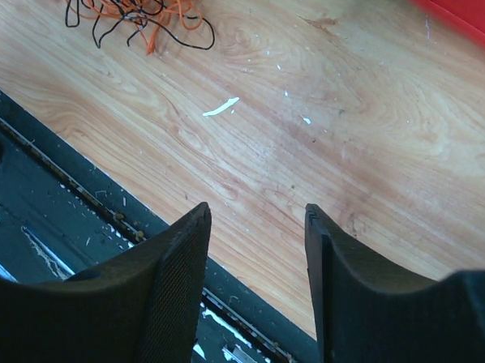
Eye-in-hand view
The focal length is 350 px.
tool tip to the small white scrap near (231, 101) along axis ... 0.138 m
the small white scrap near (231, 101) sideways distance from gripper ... 0.027 m to the left
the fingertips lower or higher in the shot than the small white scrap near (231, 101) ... lower
